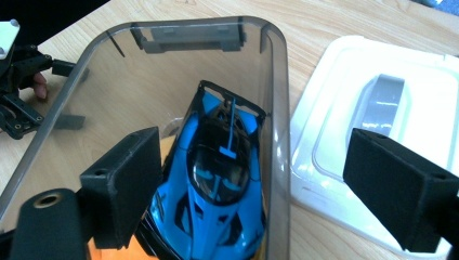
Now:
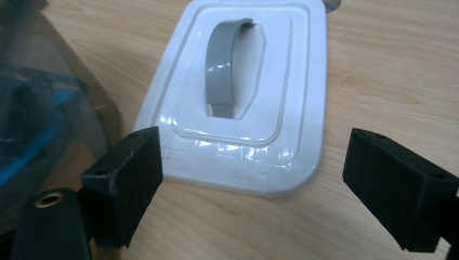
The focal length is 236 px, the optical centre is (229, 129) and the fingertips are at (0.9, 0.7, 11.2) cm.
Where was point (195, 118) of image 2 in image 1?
[334, 159]
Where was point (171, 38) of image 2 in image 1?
[314, 72]
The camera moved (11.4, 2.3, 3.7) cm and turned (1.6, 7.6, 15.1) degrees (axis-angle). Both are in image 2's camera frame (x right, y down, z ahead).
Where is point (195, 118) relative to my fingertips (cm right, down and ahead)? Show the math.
Same point in image 1: (334, 159)
Lens distortion: small
With the camera's turn undone = (334, 159) rotated by (-1.6, -7.6, -15.1) degrees = (304, 141)
Shift in x = 304 - 195 = 109 px
Pixels from centre = 304 - 229 = 75 px
Depth = (focal length × move right - pixels from centre × move ahead) / shift = (236 × 11.4 - 75 × 3.7) / 109 = (2690.4 - 277.5) / 109 = 2412.9 / 109 = 22.1 cm
Right of the camera = (x - centre x) × depth / focal length = (195 - 229) × 22.1 / 236 = -3.2 cm
Down from the camera = (y - centre y) × depth / focal length = (118 - 129) × 22.1 / 236 = -1.0 cm
From the fingertips = (right, down, depth) - fingertips = (-3.2, -1.0, 22.1) - (0.9, 0.7, 11.2) = (-4.1, -1.7, 10.9) cm
Between the fingers? no
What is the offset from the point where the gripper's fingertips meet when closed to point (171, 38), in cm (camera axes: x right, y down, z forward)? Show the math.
Same point in image 1: (314, 72)
Lens distortion: small
With the camera's turn undone = (314, 72) rotated by (-1.6, -7.6, -15.1) degrees = (264, 65)
Shift in x = 264 - 171 = 93 px
Pixels from centre = 264 - 229 = 35 px
Depth = (focal length × move right - pixels from centre × move ahead) / shift = (236 × 11.4 - 35 × 3.7) / 93 = (2690.4 - 129.5) / 93 = 2560.9 / 93 = 27.5 cm
Right of the camera = (x - centre x) × depth / focal length = (171 - 229) × 27.5 / 236 = -6.8 cm
Down from the camera = (y - centre y) × depth / focal length = (38 - 129) × 27.5 / 236 = -10.6 cm
From the fingertips = (right, down, depth) - fingertips = (-6.8, -10.6, 27.5) - (0.9, 0.7, 11.2) = (-7.7, -11.3, 16.3) cm
Between the fingers? no
